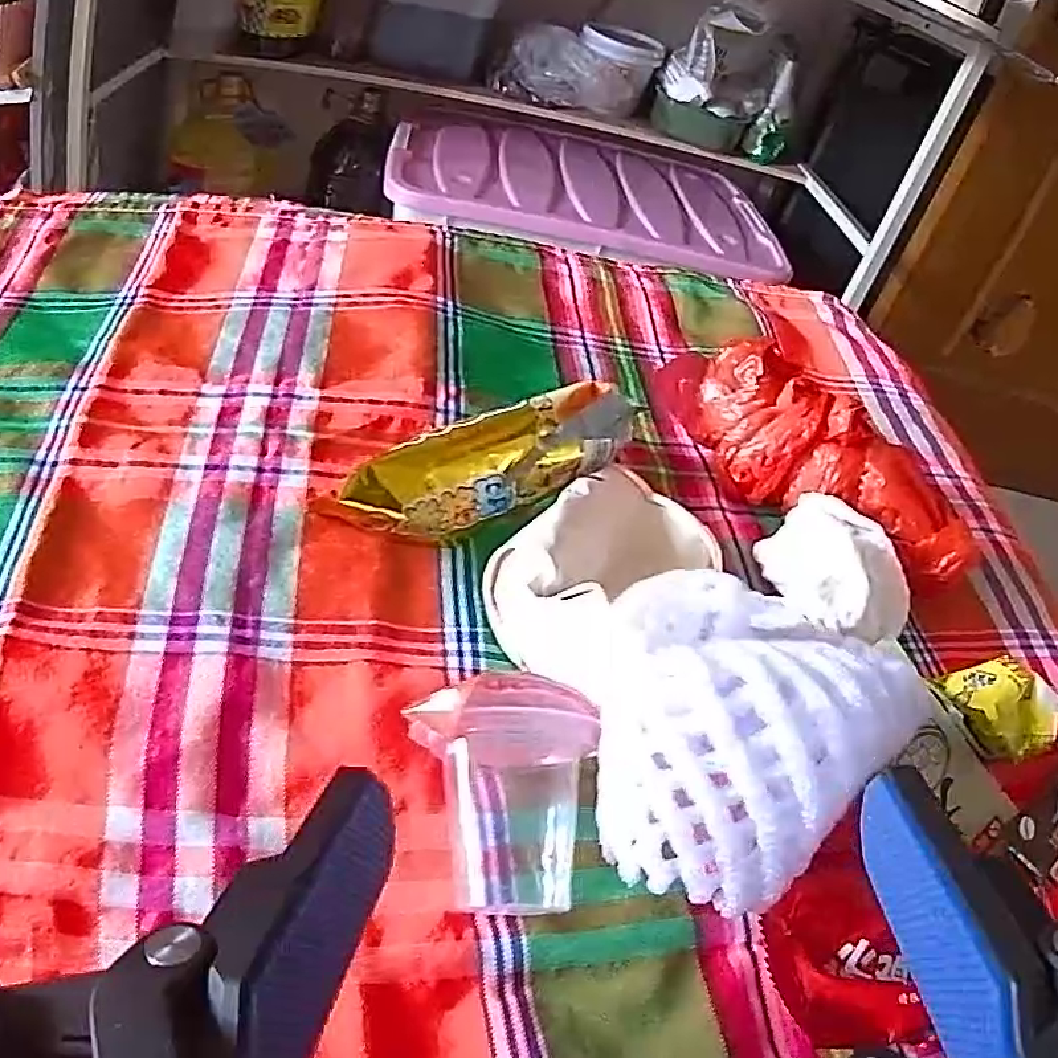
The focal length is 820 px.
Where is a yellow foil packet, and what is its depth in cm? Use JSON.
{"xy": [477, 470], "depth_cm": 23.8}
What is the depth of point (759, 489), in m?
0.289
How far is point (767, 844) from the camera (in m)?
0.154
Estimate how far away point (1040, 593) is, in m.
0.340
